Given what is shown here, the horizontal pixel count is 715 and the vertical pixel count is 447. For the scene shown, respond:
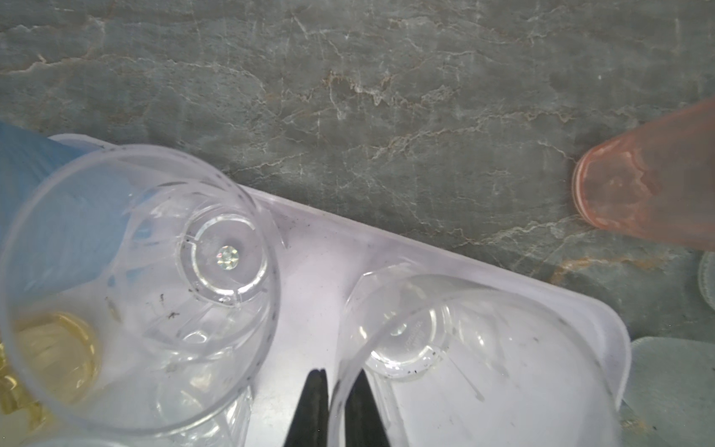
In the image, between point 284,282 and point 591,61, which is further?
point 591,61

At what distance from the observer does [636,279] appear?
20.9cm

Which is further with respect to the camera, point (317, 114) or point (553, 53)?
point (553, 53)

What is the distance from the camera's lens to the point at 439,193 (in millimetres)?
190

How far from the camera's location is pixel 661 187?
14.6 centimetres

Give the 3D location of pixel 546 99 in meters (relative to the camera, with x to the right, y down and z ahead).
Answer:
(0.124, -0.076, 0.198)

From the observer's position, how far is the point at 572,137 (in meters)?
0.201

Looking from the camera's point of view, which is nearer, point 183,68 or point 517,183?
point 183,68

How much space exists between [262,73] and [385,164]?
0.094 m

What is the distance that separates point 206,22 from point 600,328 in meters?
0.310

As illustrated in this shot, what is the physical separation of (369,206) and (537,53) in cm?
14.6

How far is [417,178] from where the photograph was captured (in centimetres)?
18.8

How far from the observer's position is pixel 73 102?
158 mm

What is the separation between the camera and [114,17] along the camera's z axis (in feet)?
0.526

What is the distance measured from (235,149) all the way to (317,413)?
0.488 ft

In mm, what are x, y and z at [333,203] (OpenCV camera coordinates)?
(-16, -12, 181)

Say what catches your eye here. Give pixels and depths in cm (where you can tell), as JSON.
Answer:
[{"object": "clear tumbler", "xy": [465, 384]}, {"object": "pink tumbler", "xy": [662, 187], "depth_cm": 14.5}]

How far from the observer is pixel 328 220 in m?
0.172
